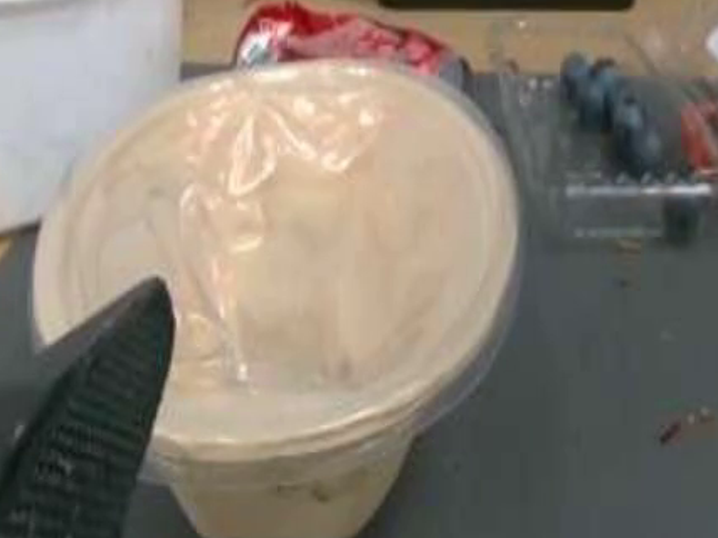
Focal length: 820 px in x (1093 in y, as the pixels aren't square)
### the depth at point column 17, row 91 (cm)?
37 centimetres.

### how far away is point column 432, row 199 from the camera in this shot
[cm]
It's 30 centimetres away.

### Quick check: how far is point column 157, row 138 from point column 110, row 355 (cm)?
My estimate is 22 centimetres.

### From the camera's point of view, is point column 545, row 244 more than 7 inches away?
Yep.

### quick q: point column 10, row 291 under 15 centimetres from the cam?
Nope.

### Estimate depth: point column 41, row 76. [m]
I'd say 0.37 metres.

